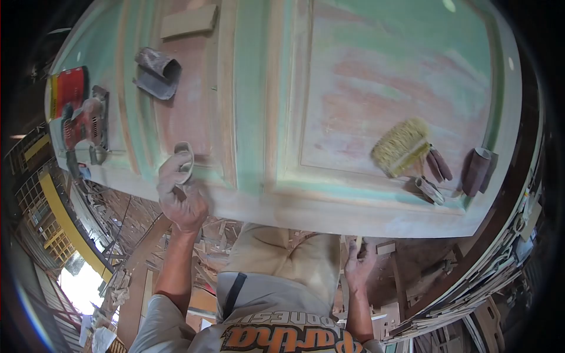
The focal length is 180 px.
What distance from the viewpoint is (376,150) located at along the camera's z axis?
25.6 cm

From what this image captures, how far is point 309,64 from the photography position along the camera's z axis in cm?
21.6

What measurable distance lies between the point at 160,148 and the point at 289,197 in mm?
289

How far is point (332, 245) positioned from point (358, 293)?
0.264 m

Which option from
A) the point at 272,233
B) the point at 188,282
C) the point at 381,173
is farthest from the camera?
the point at 272,233

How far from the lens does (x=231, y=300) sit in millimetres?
408

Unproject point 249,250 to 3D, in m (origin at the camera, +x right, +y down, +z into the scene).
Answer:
(-0.094, 0.204, 0.526)

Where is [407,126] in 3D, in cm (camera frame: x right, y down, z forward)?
(19.2, -8.6, 21.3)

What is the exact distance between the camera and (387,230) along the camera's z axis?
13.39 inches

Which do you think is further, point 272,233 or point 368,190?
point 272,233

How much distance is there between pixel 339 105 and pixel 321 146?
0.073 metres

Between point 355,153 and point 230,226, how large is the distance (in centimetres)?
154.6

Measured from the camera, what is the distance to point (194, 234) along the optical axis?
0.312m

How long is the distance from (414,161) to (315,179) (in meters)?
0.185

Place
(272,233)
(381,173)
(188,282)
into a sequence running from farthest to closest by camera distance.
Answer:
(272,233), (188,282), (381,173)

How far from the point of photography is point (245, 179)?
1.067 ft

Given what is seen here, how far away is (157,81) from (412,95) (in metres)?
0.427

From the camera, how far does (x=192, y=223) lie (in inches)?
11.20

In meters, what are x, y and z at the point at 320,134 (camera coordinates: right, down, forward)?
(0.063, -0.078, 0.271)

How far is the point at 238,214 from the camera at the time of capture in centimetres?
38.1

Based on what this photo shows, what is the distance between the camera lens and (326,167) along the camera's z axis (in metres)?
0.302

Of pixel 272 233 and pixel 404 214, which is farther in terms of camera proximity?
pixel 272 233
